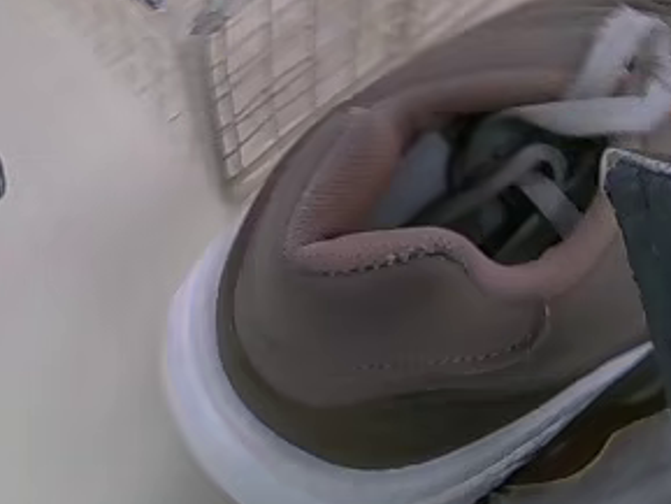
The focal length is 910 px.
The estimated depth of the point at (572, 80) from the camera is one hundred eighty-one millimetres.
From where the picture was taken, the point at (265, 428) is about one hundred eighty-six millimetres away.
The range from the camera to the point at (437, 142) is one hundred eighty-one millimetres.
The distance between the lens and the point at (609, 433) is one hundred eighty-two millimetres.
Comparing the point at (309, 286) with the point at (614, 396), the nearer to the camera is the point at (309, 286).
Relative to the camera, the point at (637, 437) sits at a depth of one hundred seventy-seven millimetres.
